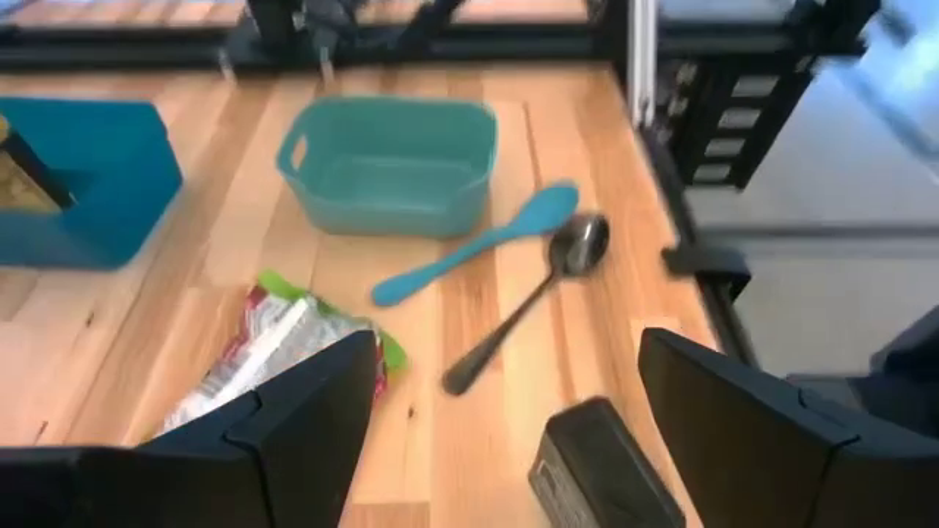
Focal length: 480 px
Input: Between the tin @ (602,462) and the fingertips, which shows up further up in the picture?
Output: The fingertips.
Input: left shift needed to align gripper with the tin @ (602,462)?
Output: No.
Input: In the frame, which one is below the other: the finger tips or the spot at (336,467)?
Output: The spot at (336,467).
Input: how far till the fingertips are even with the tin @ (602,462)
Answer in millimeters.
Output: 50 millimeters.
